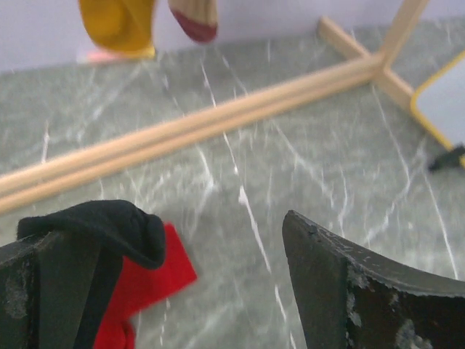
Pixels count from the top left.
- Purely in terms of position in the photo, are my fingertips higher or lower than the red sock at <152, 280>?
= higher
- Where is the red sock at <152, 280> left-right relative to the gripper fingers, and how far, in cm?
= 4.0 to the left
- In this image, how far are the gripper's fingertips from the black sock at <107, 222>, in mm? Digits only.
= 40
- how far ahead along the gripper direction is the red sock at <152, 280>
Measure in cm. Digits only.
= 2.2
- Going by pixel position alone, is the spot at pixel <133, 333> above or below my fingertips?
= below
